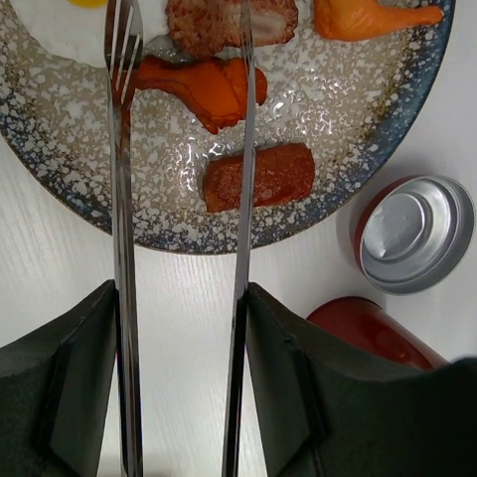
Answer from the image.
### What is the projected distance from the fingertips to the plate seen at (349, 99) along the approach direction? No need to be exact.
0.15 m

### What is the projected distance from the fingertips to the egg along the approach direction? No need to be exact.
0.13 m

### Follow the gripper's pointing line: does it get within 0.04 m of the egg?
no

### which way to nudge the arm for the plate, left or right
right

